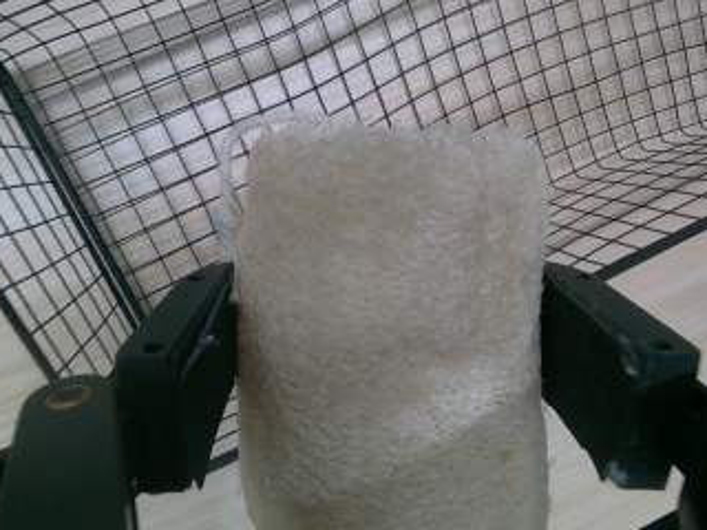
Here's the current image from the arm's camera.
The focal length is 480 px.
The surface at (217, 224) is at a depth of 20.5 cm.
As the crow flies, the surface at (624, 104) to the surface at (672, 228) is 7.4 cm.
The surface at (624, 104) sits 24.1 cm from the camera.
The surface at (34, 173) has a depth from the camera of 18.1 cm.
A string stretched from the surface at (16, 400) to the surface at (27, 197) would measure 8.7 cm.
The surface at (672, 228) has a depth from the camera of 26.3 cm.
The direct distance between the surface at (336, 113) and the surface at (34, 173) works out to 12.4 cm.
